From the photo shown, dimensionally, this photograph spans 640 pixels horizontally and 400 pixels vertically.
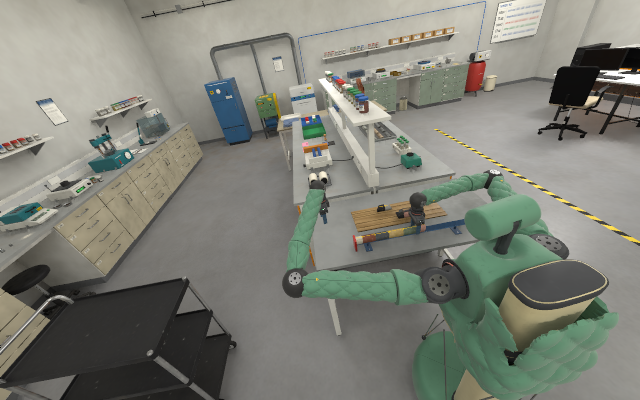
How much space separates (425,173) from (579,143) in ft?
11.792

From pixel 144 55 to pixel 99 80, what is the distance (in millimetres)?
1829

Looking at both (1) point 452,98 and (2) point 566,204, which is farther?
(1) point 452,98

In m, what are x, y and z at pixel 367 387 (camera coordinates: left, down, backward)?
(-0.317, 1.251, -1.545)

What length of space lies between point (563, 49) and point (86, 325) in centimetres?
976.8

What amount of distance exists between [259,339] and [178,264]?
154.6 cm

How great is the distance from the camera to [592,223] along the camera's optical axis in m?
2.324

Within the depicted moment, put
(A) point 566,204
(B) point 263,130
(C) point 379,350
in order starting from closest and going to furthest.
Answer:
(C) point 379,350 → (A) point 566,204 → (B) point 263,130

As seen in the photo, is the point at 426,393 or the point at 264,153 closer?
the point at 426,393

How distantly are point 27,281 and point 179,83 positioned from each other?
532.3cm

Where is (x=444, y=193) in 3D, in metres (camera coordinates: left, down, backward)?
(-0.679, -0.035, -1.264)

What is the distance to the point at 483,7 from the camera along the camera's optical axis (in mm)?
5633

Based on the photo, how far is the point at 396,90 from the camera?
5826mm

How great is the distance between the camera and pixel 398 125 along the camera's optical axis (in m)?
5.451

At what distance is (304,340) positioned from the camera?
1853 mm

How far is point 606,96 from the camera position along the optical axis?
4.702 m

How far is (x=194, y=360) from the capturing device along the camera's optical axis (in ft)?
4.532

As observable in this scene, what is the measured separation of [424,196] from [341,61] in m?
5.905

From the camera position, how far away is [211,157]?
572.3 centimetres

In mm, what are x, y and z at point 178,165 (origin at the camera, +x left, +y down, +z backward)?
(2770, -675, -4533)

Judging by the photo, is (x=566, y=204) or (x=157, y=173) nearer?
(x=566, y=204)

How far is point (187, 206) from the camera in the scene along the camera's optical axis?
3922 millimetres

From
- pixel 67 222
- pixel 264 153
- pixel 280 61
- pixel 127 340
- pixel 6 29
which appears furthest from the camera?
pixel 280 61
